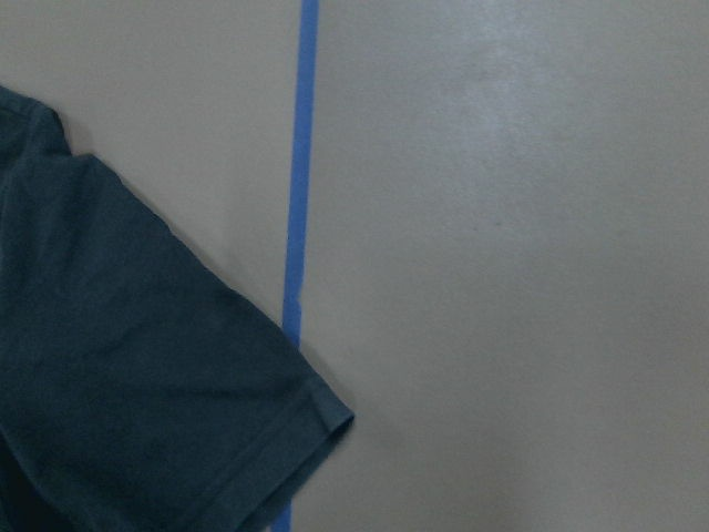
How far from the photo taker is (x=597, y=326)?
235mm

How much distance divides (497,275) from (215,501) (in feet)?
0.575

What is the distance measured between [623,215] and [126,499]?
0.915ft

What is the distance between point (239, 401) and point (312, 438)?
4.1 cm

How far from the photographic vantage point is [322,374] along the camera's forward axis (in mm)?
253

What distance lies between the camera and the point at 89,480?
0.853 ft

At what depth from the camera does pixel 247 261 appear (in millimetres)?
267

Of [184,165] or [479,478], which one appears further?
[184,165]

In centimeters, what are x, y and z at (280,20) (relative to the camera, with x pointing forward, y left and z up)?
(28.3, 4.1, 13.5)

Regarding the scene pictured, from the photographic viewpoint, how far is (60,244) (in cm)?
28.1

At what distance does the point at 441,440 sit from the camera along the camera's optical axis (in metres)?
0.239

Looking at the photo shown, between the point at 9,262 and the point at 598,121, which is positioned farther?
the point at 9,262

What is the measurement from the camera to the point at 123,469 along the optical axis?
0.259 meters

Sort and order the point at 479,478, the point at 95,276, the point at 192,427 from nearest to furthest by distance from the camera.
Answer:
the point at 479,478, the point at 192,427, the point at 95,276

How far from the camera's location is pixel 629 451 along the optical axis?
8.88 inches

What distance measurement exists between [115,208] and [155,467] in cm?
13.8

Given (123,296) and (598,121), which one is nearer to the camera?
(598,121)

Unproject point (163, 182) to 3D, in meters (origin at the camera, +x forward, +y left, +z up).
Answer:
(0.281, 0.106, 0.045)

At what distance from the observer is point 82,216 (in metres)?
0.282

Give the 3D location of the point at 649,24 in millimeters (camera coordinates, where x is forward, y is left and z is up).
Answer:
(250, -144, 117)

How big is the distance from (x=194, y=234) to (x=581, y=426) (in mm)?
212

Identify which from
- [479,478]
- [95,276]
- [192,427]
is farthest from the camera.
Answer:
[95,276]

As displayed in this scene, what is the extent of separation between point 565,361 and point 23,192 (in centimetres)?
29.9
